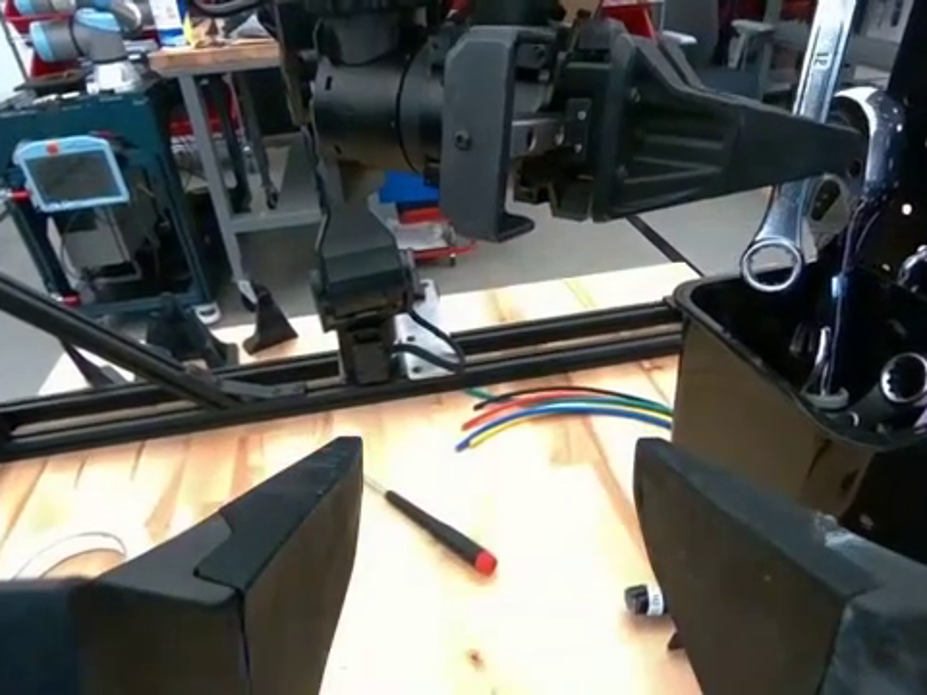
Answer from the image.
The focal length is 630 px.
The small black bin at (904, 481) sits 15 centimeters from the gripper's fingertips.
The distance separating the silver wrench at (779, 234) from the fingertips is 17 centimeters.
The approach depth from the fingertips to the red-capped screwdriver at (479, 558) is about 26 centimeters.
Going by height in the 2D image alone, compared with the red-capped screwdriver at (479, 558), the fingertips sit higher.
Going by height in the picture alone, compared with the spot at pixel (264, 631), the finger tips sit higher.
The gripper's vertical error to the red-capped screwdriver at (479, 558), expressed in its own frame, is 23 centimeters down.
